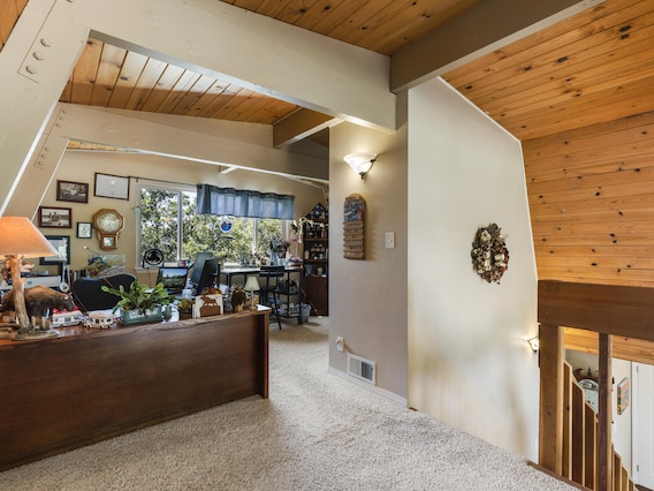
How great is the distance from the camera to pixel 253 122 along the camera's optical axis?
4.24 metres

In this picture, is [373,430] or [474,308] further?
[474,308]

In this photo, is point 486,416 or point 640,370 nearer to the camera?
point 486,416

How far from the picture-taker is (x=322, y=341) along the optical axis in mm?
4275

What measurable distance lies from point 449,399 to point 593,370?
3031 millimetres

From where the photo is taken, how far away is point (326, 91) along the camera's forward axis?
7.86ft

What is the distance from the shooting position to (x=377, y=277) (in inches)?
115

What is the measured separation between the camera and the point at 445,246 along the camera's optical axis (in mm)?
2985

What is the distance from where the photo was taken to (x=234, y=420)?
2352mm

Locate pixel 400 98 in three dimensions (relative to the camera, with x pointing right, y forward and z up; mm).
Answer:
(572, 2776, 1146)

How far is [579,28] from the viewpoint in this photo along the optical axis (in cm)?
223

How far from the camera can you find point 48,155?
2.79 metres

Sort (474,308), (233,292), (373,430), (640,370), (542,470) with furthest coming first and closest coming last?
(640,370) → (474,308) → (233,292) → (373,430) → (542,470)

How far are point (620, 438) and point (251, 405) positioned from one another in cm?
504

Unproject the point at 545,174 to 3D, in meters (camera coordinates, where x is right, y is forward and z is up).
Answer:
(2.33, 3.76, 0.75)

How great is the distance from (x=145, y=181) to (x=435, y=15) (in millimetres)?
4051

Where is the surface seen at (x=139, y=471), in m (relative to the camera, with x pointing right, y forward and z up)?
(-0.95, 1.83, -1.15)

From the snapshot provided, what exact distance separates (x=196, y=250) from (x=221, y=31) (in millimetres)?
3793

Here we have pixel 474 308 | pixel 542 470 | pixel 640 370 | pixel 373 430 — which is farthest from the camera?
pixel 640 370

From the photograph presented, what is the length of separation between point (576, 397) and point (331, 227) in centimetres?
249

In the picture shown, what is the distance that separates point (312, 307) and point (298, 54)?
4.11 metres

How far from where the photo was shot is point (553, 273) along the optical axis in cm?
417

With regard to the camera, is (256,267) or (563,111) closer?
(563,111)
